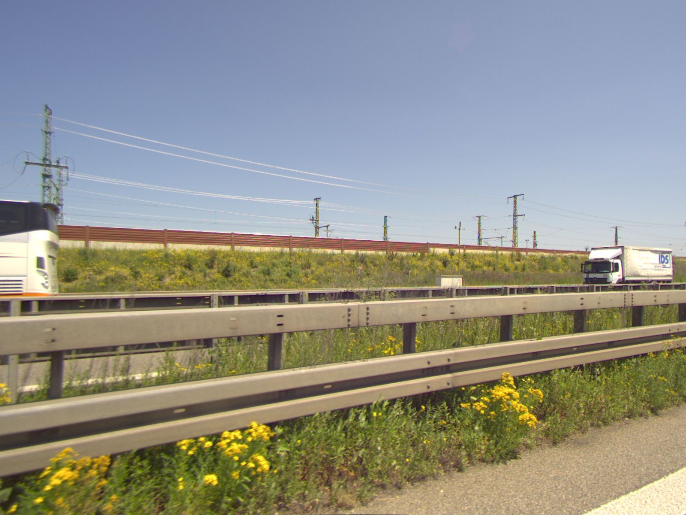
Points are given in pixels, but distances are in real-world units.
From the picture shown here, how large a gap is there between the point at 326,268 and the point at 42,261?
2327 cm

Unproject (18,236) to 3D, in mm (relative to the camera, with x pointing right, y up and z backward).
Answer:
(-8651, 541, -11725)

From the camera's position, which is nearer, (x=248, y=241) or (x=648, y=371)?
(x=648, y=371)

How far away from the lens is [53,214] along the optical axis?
40.0 ft

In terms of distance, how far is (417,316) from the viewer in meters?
3.72

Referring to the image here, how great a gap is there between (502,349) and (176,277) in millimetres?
27158

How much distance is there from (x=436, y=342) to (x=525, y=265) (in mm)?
43553

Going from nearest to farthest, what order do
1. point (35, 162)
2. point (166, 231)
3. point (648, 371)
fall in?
1. point (648, 371)
2. point (166, 231)
3. point (35, 162)

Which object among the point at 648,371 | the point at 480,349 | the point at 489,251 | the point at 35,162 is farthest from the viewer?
the point at 489,251

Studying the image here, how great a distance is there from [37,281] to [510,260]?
4239 cm

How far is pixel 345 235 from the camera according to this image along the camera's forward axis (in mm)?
39755

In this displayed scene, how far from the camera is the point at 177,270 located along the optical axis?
29.3 m

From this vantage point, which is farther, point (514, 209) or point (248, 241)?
point (514, 209)

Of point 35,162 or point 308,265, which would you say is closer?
point 308,265

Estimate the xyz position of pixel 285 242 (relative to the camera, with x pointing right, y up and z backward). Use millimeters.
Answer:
(-4967, 1219, -37124)

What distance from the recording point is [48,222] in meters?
12.1

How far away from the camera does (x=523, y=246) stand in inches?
1989

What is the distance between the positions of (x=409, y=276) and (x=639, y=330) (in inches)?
1117

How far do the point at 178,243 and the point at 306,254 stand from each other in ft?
32.3

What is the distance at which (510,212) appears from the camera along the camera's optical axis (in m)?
66.8

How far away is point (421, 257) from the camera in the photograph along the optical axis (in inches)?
1584

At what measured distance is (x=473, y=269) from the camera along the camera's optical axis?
37.8 m

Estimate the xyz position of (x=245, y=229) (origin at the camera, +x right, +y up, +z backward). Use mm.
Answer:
(-8054, 2213, -35689)
